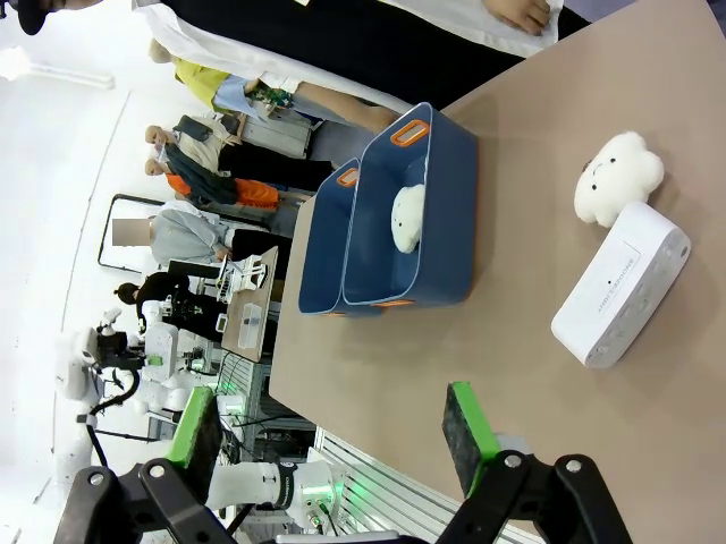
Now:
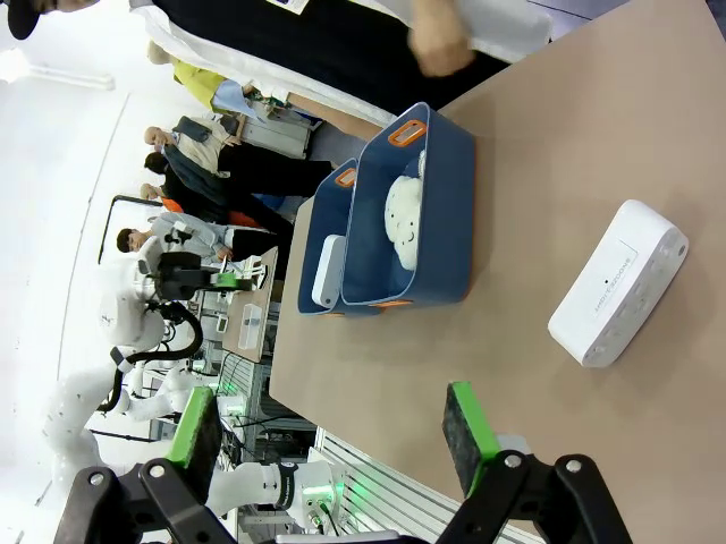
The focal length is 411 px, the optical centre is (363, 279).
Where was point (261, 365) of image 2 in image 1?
[261, 364]
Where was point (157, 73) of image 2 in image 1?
[158, 71]
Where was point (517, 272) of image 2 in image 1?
[519, 273]
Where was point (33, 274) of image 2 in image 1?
[33, 273]
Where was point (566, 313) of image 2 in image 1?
[569, 313]
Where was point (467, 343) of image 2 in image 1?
[469, 344]
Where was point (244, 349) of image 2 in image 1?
[243, 348]
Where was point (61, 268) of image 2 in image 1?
[61, 266]
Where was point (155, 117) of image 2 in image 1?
[156, 116]
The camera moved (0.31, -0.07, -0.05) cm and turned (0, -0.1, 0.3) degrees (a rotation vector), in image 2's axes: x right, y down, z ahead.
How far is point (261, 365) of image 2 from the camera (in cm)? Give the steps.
In image 1: (261, 364)
Lens distortion: small
With the camera's turn undone = (261, 364) rotated by (0, 0.1, -0.3) degrees = (262, 364)
Disparity in x = 262 - 261 = 1 px, too small to triangulate
Depth: about 207.1 cm
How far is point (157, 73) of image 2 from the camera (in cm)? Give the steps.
In image 1: (158, 71)
Lens distortion: too large to triangulate
Depth: about 321.8 cm
